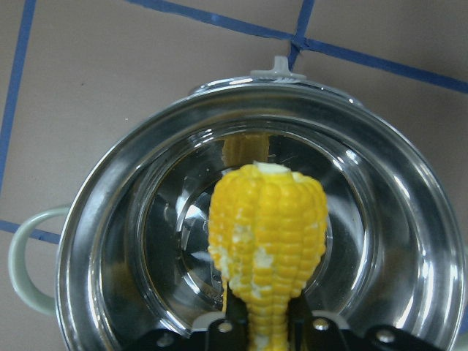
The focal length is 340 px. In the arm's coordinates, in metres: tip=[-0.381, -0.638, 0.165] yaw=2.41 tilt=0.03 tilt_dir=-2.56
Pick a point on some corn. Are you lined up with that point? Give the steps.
Corn: pixel (267, 222)
Going straight down, the gripper lands at: (249, 221)
Gap right in the image ≈ 0.001 m
Gap up in the image ≈ 0.041 m
Image right, in the arm's axes = (cos(yaw), sin(yaw)) = (cos(2.41), sin(2.41)) = (-0.744, 0.668)
Image up, in the arm's axes = (-sin(yaw), cos(yaw)) = (-0.668, -0.744)
Move = gap right × image right + gap up × image up = 0.001 × (-0.744, 0.668) + 0.041 × (-0.668, -0.744) = (-0.028, -0.030) m
Goal = tip + move = (-0.381, -0.638) + (-0.028, -0.030) = (-0.409, -0.668) m
Distance to move = √((-0.028)² + (-0.030)²) = 0.041 m
Lined up (within 0.02 m)? 0.041 ≥ 0.02, so no
